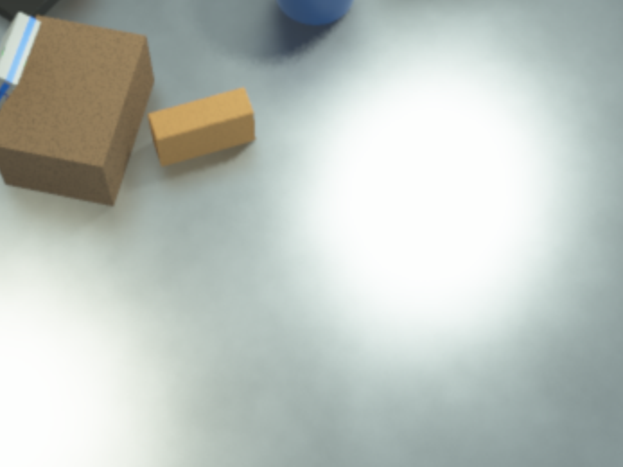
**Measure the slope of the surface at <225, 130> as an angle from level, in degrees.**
89

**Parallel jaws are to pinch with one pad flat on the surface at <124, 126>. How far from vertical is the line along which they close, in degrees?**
89

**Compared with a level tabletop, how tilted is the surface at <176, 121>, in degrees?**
0

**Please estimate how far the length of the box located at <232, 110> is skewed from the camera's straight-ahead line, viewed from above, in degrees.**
70

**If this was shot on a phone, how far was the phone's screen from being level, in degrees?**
27

